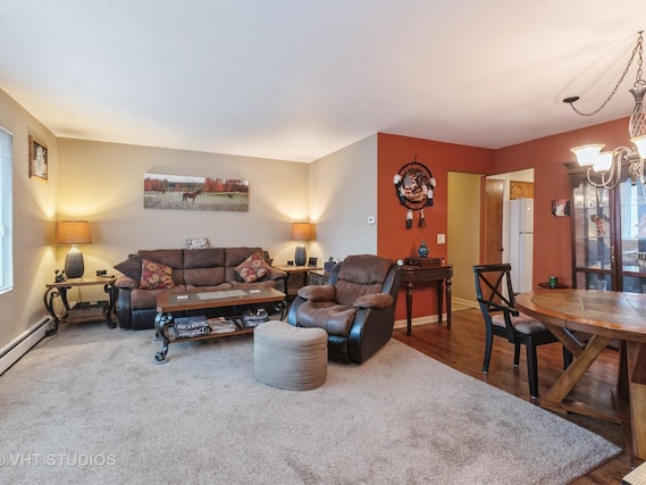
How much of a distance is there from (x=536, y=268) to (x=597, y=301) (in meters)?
2.35

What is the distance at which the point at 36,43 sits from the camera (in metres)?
2.27

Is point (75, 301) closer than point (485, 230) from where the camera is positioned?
Yes

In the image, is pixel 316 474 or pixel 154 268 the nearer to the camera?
pixel 316 474

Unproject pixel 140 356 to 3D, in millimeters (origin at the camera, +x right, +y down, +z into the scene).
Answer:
(-1772, 1099, 3231)

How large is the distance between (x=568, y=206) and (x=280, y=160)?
4.21 meters

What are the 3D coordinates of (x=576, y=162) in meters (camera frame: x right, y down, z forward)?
(2.94, -0.93, 3.97)

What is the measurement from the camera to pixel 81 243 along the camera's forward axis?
4298 millimetres

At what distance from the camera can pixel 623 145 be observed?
12.0 feet

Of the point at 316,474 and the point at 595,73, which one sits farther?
the point at 595,73

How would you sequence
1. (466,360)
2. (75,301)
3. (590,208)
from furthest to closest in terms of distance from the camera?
(75,301) > (590,208) > (466,360)

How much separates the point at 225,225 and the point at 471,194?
4.08 metres

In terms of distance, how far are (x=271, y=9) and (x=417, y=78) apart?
137cm

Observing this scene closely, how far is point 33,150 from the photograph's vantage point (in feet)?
12.1

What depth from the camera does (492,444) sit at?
1935mm

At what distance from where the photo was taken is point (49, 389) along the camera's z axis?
2.53 metres

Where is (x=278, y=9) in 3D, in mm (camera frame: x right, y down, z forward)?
(-254, -1325, 1914)

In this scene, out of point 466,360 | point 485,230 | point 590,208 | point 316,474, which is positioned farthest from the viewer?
point 485,230

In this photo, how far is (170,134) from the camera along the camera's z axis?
4.38m

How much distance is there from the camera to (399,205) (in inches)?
172

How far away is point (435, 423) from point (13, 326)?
3.83m

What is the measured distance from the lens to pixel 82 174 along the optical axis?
183 inches

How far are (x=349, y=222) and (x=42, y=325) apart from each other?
154 inches
